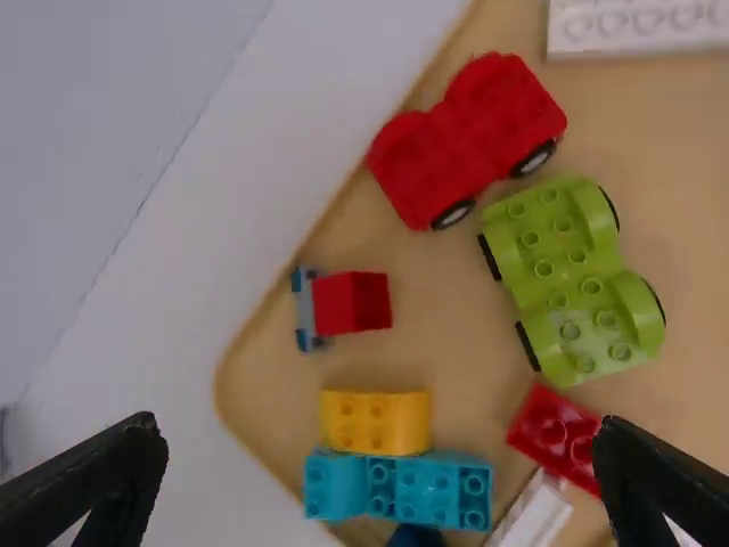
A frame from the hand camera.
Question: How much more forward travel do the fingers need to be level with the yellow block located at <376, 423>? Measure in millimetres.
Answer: 110

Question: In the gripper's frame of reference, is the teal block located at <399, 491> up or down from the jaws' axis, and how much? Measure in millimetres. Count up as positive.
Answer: -131

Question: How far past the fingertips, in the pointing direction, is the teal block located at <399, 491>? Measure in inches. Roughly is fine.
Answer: 4

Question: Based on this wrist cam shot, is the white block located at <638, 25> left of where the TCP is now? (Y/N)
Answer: N.

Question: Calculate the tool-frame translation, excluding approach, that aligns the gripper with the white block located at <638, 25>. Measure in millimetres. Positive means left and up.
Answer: [-131, 89]

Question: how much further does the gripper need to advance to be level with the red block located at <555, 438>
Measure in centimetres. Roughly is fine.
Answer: 8

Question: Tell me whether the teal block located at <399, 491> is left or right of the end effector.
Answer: right

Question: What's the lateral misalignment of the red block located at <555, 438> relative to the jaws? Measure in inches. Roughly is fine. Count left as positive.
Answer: -3

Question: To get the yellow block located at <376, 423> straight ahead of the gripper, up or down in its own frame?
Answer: down

